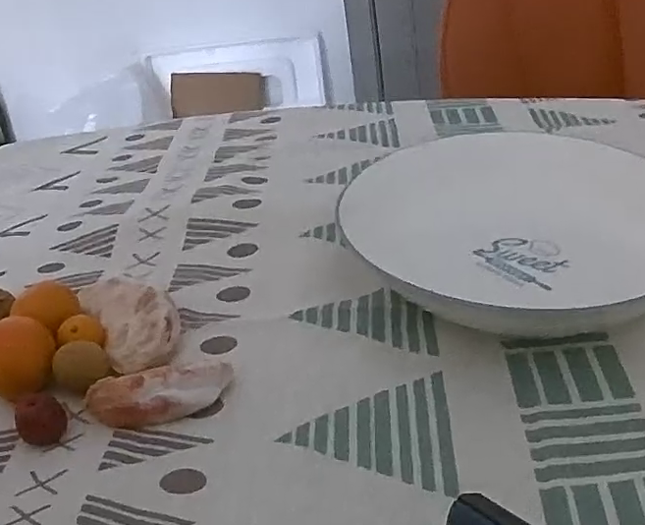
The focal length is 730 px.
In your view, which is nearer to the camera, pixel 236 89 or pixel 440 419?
pixel 440 419

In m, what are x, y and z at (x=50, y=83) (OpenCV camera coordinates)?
(-0.748, -0.517, 1.928)

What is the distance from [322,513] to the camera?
265 millimetres

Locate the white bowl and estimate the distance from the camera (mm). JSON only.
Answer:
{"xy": [412, 232], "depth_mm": 420}

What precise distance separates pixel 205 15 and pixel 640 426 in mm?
1730

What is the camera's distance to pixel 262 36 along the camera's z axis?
182.6 centimetres

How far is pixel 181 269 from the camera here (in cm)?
43.6

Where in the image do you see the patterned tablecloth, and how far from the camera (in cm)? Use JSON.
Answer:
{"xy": [383, 458], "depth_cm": 28.8}

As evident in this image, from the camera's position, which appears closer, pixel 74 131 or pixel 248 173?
pixel 248 173

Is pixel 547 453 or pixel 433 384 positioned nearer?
pixel 547 453

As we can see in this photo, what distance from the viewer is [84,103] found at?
175.4 cm

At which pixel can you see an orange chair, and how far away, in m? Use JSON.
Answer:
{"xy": [618, 6], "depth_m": 0.836}

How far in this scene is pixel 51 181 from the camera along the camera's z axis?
0.598 metres

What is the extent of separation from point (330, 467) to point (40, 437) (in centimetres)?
13.2

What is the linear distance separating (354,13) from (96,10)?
2.234 ft

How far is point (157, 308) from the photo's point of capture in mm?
368

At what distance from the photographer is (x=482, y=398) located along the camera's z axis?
313 millimetres

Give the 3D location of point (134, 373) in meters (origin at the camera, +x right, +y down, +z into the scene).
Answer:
(-0.085, 0.050, 0.322)

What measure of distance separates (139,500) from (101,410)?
55 mm

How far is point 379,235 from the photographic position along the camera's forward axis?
0.401 m
